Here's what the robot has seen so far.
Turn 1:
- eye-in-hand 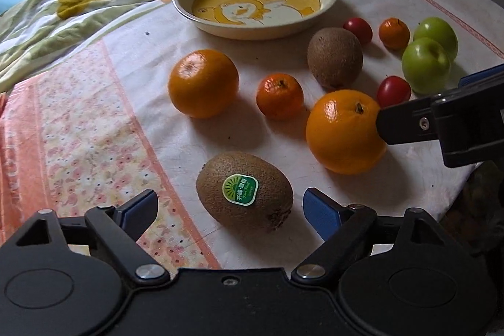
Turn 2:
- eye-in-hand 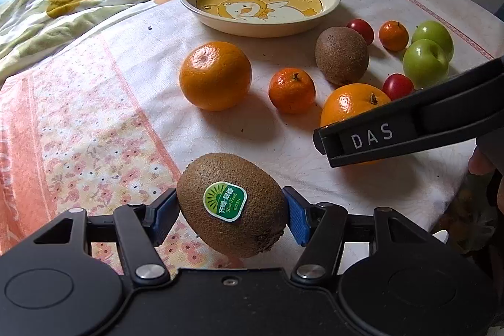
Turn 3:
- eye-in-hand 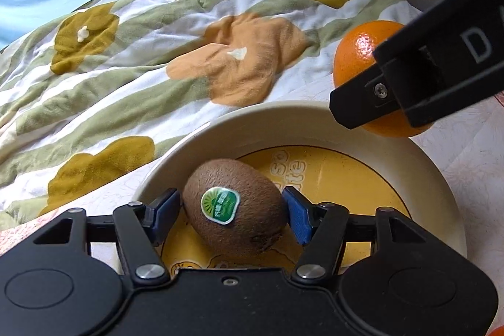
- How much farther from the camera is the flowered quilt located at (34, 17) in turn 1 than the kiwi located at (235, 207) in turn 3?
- 64.0 cm
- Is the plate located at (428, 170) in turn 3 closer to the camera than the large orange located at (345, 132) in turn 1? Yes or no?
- yes
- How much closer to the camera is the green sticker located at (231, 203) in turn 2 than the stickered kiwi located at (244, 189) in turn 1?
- 3.5 cm
